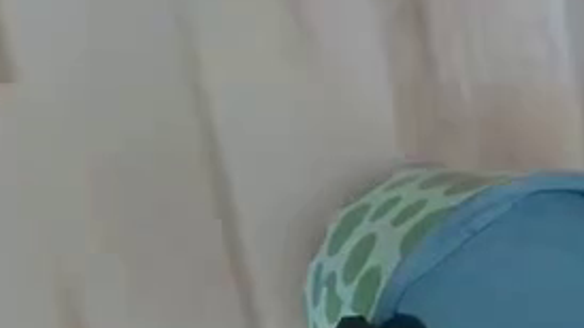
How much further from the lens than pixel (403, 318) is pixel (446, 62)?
About 6.8 cm.

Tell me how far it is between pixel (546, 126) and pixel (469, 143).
About 1.9 cm.

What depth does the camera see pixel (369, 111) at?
About 17.1 cm.

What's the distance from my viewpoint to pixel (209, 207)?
About 17.3 cm.

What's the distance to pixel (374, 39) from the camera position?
About 17.1 cm.

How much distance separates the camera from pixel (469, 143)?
About 17.1 cm.

